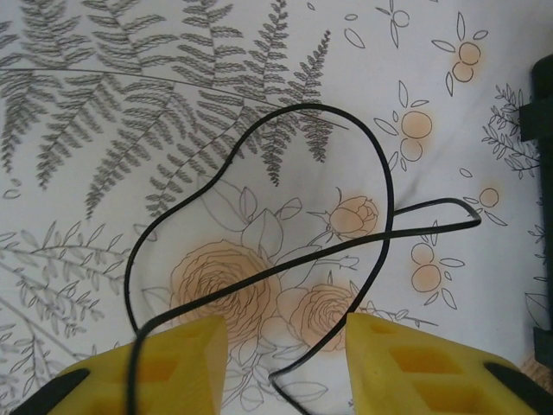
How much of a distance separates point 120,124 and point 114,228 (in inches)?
1.45

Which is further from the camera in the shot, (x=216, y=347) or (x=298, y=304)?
(x=298, y=304)

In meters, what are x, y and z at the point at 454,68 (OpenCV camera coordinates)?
(0.070, -0.056, 0.134)

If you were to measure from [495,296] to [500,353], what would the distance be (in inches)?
0.94

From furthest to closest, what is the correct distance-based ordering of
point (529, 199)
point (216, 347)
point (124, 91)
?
point (529, 199), point (124, 91), point (216, 347)

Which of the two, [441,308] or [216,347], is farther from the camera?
[441,308]

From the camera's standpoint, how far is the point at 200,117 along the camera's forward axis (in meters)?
0.12

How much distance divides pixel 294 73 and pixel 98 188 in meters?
0.08

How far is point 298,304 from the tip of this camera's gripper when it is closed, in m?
0.04

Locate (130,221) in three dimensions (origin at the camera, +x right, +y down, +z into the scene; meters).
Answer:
(-0.053, 0.005, 0.120)

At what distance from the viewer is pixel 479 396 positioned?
0.06 meters

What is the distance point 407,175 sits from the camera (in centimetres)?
13.2

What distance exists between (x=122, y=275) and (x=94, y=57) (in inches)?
3.05

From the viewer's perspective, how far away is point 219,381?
8.5cm

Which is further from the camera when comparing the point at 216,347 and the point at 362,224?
the point at 362,224

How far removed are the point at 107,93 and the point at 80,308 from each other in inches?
3.01

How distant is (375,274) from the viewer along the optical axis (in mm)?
132

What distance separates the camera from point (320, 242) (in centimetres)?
12.9

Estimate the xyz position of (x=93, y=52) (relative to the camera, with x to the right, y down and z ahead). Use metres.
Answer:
(-0.065, -0.055, 0.117)

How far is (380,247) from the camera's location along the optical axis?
132 mm

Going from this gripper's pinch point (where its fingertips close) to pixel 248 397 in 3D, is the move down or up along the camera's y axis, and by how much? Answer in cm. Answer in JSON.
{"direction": "down", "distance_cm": 3.7}

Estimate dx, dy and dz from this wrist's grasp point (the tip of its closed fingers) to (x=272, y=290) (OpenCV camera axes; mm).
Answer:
(-4, -4, 33)

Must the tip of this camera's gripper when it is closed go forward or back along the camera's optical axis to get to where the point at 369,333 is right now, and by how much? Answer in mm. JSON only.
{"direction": "back", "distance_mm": 17}

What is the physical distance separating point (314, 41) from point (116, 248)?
10.6 centimetres

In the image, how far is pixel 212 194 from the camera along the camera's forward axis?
0.12 m

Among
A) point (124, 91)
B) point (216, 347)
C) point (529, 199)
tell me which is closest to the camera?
point (216, 347)

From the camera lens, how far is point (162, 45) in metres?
0.12
